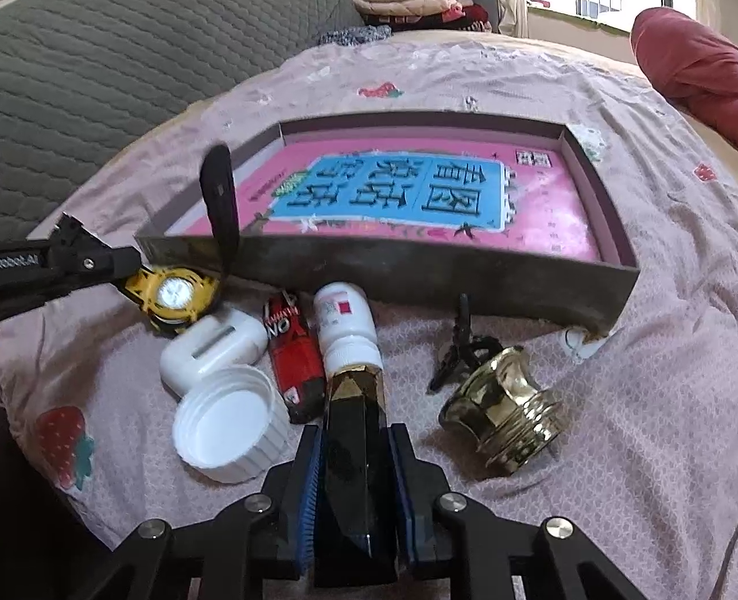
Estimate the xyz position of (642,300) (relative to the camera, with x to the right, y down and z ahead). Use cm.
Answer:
(15.2, -0.5, 15.3)

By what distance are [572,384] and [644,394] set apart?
37 mm

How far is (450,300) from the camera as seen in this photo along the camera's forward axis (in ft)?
0.54

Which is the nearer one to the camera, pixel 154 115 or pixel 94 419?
pixel 94 419

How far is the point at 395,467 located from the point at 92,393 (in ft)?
0.63

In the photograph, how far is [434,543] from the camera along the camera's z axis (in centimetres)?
6.1

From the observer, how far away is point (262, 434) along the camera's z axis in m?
0.12

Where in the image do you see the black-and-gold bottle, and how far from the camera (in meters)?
(353, 459), 0.097 meters

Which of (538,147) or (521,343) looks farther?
(538,147)

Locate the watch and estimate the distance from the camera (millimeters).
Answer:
(176, 296), 183 millimeters

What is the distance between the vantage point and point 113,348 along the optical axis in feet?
0.60

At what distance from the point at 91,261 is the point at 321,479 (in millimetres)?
162

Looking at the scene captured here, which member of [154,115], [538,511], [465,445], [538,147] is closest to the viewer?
[538,511]

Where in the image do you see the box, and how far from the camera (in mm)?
(302,263), 177 mm

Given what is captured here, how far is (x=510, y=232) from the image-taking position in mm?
195

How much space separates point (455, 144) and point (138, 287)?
0.938ft

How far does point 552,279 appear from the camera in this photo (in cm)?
13.6

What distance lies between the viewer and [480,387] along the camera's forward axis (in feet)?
0.36

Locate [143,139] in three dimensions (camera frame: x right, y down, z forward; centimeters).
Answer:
(-47.1, -36.2, 58.6)

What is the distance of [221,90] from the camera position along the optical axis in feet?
2.62
